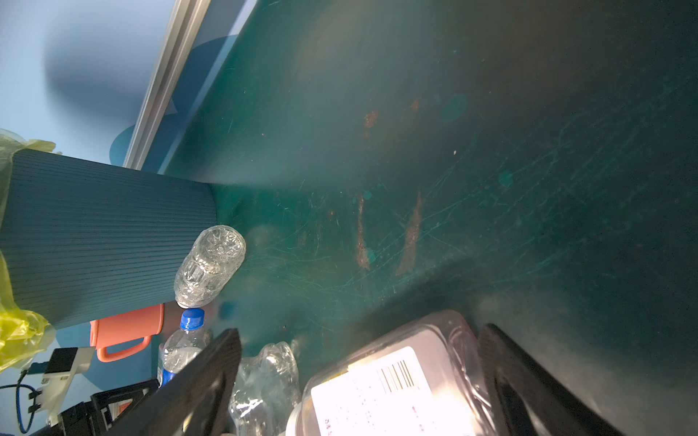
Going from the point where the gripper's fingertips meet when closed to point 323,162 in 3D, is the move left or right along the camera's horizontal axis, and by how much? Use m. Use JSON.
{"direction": "left", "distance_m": 0.025}

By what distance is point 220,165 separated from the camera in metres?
0.425

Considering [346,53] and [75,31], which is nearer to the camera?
[346,53]

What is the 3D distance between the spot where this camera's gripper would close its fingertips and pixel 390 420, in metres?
0.072

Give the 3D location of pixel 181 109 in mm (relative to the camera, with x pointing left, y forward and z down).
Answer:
(368, 532, -183)

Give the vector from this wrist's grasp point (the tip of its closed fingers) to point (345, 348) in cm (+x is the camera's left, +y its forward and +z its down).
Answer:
(0.3, 11.1, 6.7)

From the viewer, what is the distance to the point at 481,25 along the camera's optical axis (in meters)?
0.152

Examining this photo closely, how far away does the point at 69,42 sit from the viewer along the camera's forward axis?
0.374 m

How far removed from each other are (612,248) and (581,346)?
0.145 ft

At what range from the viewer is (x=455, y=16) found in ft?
0.536

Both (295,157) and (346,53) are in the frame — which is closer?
(346,53)

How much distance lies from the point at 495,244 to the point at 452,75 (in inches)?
4.10

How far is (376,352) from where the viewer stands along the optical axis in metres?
0.144

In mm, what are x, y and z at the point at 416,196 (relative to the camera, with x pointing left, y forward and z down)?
(-46, 173, -3)

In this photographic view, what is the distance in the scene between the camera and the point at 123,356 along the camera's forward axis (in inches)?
22.85

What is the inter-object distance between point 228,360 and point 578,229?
0.526ft

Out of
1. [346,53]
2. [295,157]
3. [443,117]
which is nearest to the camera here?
[443,117]

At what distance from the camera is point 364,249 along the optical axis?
200 millimetres

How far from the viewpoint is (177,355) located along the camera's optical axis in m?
0.357

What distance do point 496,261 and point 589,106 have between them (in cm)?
8.3

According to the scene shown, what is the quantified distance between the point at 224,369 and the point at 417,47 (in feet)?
0.689

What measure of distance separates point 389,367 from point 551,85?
0.532 feet

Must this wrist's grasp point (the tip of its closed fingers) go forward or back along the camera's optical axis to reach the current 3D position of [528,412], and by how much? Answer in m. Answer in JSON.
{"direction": "back", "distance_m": 0.018}

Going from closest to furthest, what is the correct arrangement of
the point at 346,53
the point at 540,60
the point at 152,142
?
1. the point at 540,60
2. the point at 346,53
3. the point at 152,142

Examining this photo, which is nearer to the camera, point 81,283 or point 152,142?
point 81,283

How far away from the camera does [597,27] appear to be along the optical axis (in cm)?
11.6

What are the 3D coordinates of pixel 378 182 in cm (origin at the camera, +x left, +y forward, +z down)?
(-2.2, 19.6, -1.3)
